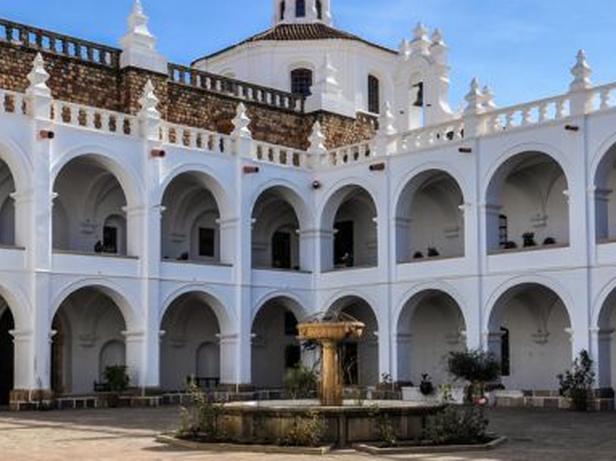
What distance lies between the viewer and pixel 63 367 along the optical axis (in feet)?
96.1

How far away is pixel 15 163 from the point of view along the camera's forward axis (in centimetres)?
2513

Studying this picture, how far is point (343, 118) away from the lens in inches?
1393

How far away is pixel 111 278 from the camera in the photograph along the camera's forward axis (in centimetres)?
2698

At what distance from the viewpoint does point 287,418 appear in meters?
14.6

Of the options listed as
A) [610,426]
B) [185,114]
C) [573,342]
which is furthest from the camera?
[185,114]

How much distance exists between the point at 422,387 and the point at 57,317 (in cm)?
989

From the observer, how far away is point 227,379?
1173 inches

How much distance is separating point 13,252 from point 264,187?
323 inches

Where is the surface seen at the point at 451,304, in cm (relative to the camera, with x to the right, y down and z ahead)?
(417, 215, 3215)

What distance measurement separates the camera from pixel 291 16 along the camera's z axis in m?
40.5

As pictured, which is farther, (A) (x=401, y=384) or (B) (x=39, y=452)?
(A) (x=401, y=384)

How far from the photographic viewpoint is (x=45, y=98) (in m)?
25.6

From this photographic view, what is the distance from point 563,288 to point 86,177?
12907mm

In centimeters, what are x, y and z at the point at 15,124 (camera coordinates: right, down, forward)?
(-683, -247, 2510)

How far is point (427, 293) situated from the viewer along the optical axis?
97.9 feet

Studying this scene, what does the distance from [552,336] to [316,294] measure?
6.74 meters

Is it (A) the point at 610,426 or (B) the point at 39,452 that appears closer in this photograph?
(B) the point at 39,452

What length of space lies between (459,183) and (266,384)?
31.2 feet

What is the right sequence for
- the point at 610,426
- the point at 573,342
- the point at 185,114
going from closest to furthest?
the point at 610,426 < the point at 573,342 < the point at 185,114

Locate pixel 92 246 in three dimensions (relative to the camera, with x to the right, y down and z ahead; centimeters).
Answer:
(-595, 45, 2991)

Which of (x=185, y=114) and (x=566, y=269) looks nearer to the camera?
(x=566, y=269)

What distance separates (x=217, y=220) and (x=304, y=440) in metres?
17.0
